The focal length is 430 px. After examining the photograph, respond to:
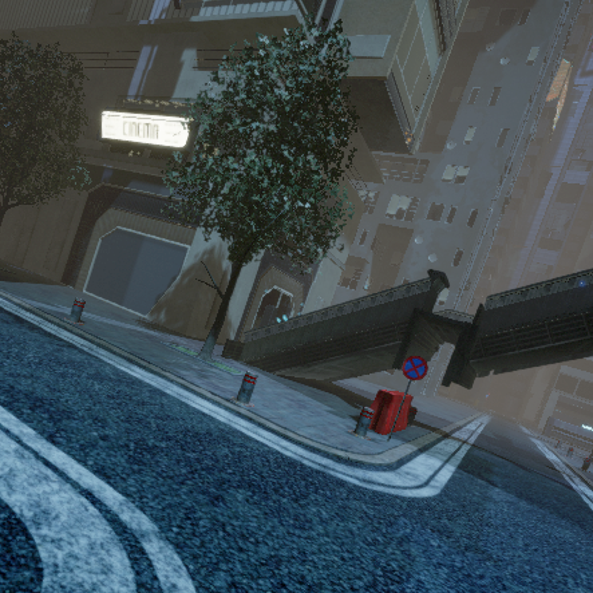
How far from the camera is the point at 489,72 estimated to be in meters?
34.8

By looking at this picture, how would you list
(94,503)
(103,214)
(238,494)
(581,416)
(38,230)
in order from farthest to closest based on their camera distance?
(581,416) → (38,230) → (103,214) → (238,494) → (94,503)

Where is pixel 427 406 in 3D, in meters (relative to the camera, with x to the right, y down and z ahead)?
(7.41, 6.38, 24.14)

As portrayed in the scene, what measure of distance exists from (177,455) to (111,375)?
9.12ft

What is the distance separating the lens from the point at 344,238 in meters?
25.8

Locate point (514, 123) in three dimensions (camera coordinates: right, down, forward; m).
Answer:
(15.38, -11.90, 33.07)

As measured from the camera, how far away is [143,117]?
17885 mm

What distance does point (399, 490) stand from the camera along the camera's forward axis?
5543mm

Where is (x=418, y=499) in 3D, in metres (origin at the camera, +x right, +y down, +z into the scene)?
(1.59, 2.69, 5.42)

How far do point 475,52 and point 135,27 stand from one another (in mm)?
28049

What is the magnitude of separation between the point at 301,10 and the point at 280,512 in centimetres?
1966

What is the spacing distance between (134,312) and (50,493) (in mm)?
15369

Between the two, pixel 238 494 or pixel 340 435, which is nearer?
pixel 238 494

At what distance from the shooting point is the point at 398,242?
39241mm

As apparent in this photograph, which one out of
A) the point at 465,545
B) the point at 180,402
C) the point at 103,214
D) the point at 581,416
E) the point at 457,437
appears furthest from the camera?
the point at 581,416

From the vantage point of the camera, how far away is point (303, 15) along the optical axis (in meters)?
18.5

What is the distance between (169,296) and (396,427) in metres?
10.2

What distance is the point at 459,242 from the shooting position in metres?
32.6

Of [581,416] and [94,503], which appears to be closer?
[94,503]

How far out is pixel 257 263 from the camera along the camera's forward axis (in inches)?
741

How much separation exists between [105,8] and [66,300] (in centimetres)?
1627

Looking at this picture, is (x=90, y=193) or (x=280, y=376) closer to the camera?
(x=280, y=376)

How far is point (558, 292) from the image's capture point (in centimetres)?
1066
